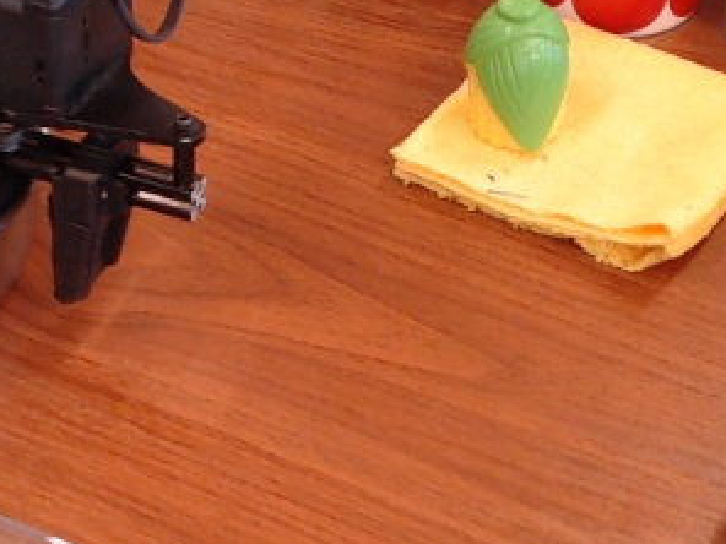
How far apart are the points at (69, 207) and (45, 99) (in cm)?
3.3
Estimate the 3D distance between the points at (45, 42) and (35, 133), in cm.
4.5
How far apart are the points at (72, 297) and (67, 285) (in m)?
0.005
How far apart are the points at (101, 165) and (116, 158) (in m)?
0.005
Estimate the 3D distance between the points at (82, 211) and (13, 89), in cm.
3.9
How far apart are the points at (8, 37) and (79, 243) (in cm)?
6.4
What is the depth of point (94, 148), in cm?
41.8
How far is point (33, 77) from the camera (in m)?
0.404
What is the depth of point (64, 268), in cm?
43.8
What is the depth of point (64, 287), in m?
0.444
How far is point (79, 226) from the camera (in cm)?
42.5
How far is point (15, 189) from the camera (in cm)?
45.6
